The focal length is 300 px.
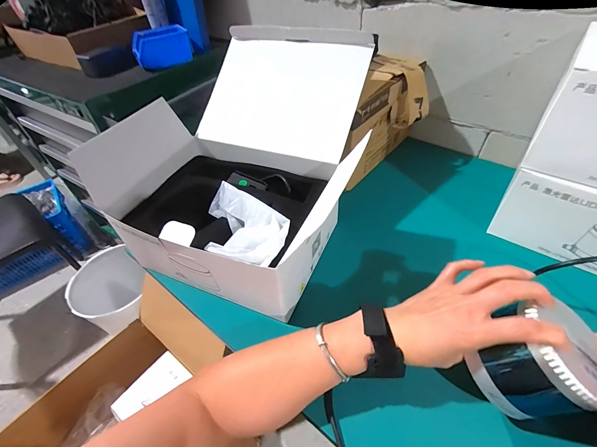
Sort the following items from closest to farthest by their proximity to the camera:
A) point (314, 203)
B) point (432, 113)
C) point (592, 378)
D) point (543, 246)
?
point (592, 378) < point (314, 203) < point (543, 246) < point (432, 113)

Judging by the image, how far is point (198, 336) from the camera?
3.340 ft

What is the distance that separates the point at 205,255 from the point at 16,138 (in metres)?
2.55

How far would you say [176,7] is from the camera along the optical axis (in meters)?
0.78

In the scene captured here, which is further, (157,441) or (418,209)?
(418,209)

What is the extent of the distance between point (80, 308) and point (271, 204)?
109.1 cm

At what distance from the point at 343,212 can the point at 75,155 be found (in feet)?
1.32

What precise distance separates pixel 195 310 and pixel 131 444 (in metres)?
0.34

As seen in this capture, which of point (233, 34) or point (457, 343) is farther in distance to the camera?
point (233, 34)

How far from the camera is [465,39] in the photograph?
20.80 inches

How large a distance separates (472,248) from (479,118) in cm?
29.5

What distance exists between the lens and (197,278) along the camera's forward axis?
415 millimetres

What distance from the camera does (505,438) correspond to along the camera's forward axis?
0.30 meters

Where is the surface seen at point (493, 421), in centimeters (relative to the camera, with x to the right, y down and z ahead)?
(20.3, 20.6, 31.0)

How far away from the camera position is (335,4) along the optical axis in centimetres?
62.8

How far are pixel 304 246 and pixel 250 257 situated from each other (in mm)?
73

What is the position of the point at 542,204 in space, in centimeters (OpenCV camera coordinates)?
(33.5, -2.6, 41.1)

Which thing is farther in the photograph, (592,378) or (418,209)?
(418,209)

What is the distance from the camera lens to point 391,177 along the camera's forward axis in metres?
0.60

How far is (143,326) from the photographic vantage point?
37.60 inches

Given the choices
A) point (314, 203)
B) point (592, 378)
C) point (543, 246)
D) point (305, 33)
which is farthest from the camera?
point (305, 33)

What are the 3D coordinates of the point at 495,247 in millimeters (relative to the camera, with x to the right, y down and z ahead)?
(309, 38, 469)

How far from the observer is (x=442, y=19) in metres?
0.53
